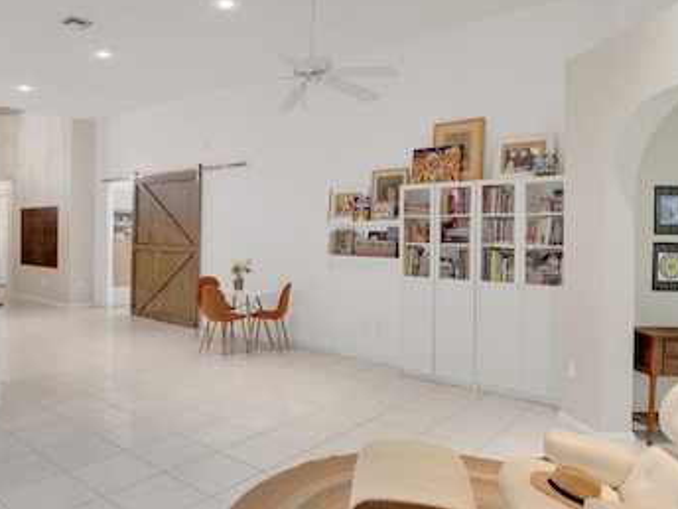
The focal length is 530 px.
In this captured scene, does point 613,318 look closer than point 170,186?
Yes

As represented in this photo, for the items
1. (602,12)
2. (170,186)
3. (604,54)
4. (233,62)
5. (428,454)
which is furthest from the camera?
(170,186)

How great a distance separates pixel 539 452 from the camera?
396 centimetres

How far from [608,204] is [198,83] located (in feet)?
17.5

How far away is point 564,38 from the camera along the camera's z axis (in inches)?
197

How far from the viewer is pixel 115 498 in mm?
2930

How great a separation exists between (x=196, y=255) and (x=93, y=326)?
1.93m

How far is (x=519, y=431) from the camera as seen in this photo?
14.4 ft

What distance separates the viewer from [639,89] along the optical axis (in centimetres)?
381

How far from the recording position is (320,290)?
6.71 m

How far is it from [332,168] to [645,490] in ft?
15.1

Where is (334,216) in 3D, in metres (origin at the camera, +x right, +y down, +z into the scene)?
(-0.11, -0.48, 6.44)

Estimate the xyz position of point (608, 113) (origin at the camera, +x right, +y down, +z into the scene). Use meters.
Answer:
(1.88, -1.03, 4.08)

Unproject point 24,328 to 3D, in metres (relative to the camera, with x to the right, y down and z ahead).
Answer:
(-4.73, 1.11, 7.39)

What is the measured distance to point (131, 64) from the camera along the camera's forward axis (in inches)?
242

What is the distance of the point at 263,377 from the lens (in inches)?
217

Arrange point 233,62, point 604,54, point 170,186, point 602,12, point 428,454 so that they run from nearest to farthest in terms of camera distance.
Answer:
point 428,454
point 604,54
point 602,12
point 233,62
point 170,186

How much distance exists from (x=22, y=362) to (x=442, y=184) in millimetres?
4946

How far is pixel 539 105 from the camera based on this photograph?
16.9ft

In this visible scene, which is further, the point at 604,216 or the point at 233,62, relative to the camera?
the point at 233,62

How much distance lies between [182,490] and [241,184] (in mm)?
4939

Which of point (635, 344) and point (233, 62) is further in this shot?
point (233, 62)

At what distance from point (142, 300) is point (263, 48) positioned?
16.4 feet
